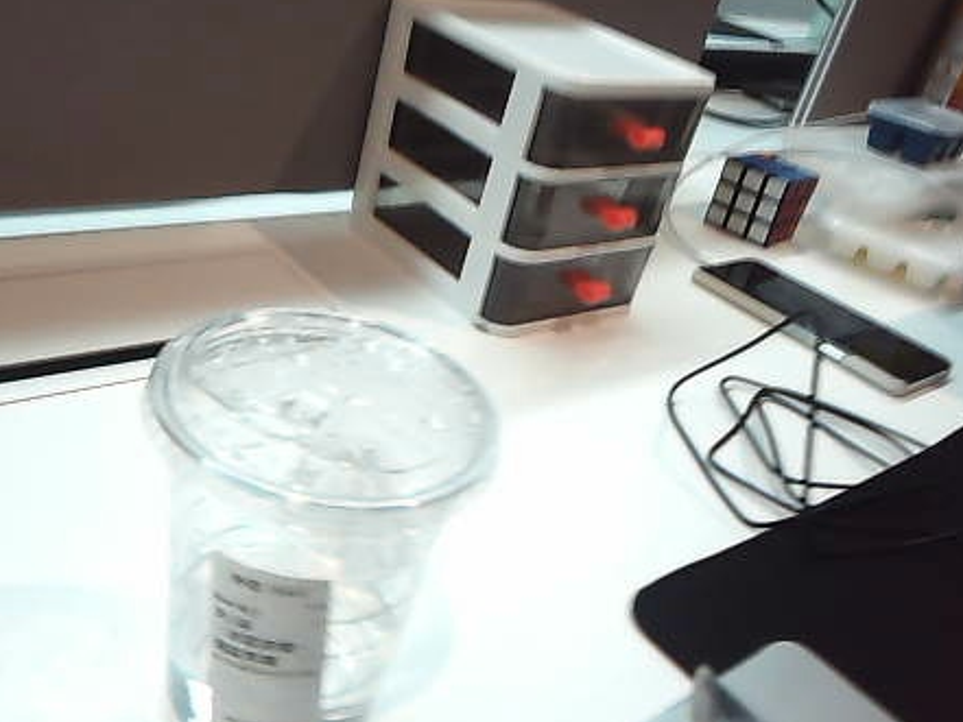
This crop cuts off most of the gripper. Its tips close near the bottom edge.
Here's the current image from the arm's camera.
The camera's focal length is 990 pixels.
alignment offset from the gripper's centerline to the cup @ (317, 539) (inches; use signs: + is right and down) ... -0.4, 3.3
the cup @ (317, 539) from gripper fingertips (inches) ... 5.7
